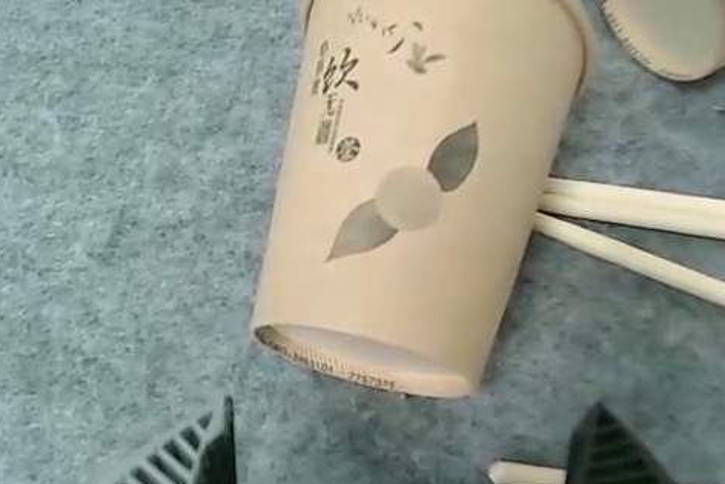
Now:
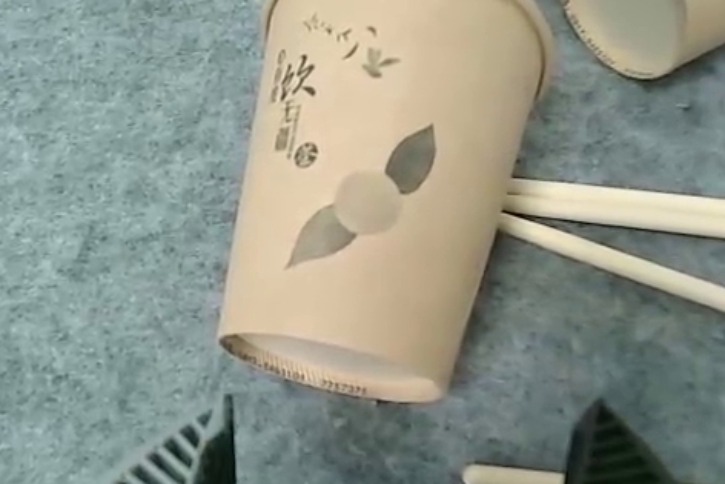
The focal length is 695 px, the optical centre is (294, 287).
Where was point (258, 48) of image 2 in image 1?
[292, 37]
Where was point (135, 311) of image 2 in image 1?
[165, 296]
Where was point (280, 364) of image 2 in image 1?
[309, 356]
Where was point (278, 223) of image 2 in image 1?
[318, 216]
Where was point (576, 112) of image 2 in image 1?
[611, 112]
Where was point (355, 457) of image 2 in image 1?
[382, 449]
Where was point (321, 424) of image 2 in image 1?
[349, 416]
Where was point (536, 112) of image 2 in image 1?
[572, 112]
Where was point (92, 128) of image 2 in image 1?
[124, 112]
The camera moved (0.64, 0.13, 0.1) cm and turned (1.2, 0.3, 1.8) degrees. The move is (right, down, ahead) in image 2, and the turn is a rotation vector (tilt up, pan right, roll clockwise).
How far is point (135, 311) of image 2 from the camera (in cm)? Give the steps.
Match in image 1: (165, 296)
Lens distortion: small
Corrected for the turn = (165, 296) rotated by (-1.2, -0.3, -1.8) degrees = (162, 315)
Shift in x = 162 − 135 = 27 px
Pixels from centre = 162 − 294 = -132 px
Depth = (focal length × move right − pixels from centre × move ahead) / shift = (695 × 0.64 − (-132) × 0.1) / 27 = (444.8 − (-13.2)) / 27 = 458 / 27 = 17.0 cm
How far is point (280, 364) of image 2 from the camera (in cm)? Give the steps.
Match in image 1: (309, 356)
Lens distortion: small
Corrected for the turn = (309, 356) rotated by (-1.2, -0.3, -1.8) degrees = (308, 370)
Shift in x = 308 − 280 = 28 px
Pixels from centre = 308 − 294 = 14 px
Depth = (focal length × move right − pixels from centre × move ahead) / shift = (695 × 0.64 − 14 × 0.1) / 28 = (444.8 − 1.4) / 28 = 443.4 / 28 = 15.8 cm
